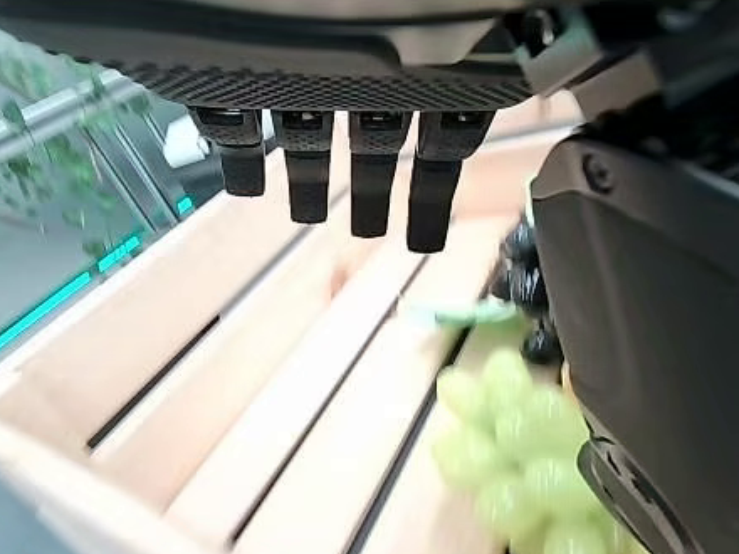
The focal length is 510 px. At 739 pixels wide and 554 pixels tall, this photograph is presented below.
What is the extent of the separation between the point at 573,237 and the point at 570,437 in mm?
134

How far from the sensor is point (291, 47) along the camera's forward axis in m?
0.059

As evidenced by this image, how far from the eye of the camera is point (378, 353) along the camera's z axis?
30.0 centimetres

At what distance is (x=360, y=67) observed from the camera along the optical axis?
0.065 metres

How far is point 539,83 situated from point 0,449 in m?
0.227

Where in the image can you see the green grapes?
(514, 470)

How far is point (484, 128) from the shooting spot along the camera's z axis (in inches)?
4.16

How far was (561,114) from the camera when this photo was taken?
1.166 feet

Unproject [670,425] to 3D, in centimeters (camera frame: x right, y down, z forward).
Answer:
(4.1, 2.0, 7.4)

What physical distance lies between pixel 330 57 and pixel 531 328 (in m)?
0.217

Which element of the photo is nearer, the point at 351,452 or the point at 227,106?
the point at 227,106

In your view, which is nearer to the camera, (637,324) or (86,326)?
(637,324)

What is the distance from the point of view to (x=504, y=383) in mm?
206

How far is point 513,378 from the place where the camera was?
208 millimetres

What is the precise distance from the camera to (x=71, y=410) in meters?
0.268

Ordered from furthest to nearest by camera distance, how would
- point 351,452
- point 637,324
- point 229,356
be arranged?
point 229,356, point 351,452, point 637,324

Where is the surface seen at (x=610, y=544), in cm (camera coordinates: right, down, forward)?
(7.5, 8.4, 17.0)

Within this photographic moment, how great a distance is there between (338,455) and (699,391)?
0.671 ft
